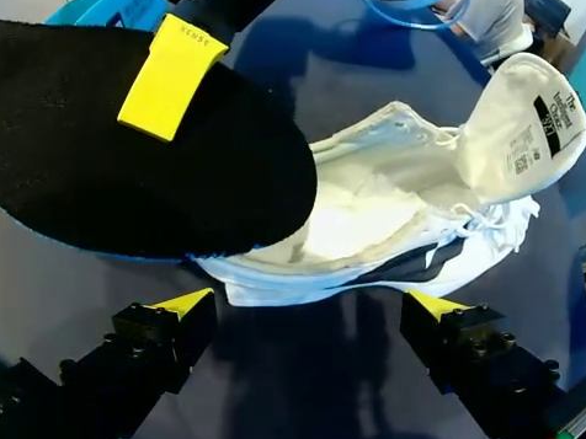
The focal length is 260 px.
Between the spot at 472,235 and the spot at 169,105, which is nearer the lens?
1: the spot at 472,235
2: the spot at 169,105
2
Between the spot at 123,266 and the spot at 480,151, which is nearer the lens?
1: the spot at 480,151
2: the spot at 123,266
1
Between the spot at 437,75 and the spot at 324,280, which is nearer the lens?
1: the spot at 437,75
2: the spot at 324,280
2
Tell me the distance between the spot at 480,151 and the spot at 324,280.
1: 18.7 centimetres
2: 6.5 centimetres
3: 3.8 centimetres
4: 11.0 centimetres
4
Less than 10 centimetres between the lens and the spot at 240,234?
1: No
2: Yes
2
